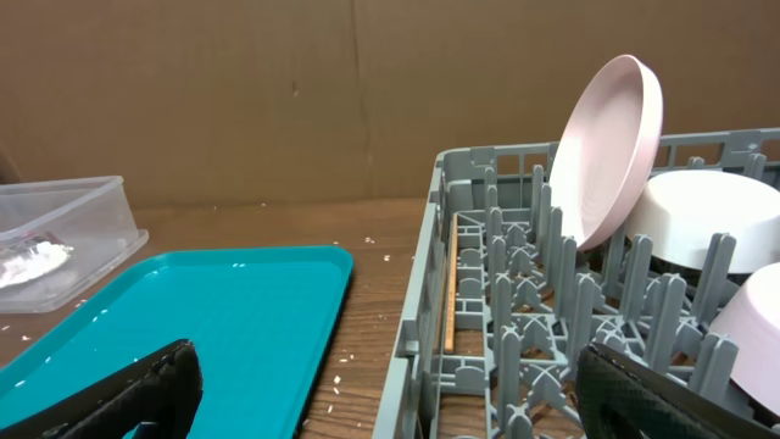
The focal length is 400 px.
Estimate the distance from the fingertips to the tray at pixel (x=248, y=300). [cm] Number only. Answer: 37.7
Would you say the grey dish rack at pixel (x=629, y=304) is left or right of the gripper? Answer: right
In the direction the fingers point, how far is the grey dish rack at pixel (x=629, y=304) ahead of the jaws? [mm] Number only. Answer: 186
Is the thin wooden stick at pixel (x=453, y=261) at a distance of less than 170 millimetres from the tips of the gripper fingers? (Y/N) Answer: N
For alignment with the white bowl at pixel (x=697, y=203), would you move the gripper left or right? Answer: right
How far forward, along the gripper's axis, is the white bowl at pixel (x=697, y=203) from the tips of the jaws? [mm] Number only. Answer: 228
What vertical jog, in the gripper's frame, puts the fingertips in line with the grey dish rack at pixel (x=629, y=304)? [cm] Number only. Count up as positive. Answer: -12.1
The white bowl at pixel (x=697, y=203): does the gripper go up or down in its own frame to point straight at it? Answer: down
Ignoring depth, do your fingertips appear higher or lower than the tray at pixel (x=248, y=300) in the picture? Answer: lower
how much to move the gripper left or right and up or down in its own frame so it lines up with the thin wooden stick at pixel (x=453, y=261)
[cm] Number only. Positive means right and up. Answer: [6.8, -14.1]
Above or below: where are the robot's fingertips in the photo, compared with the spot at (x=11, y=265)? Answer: below
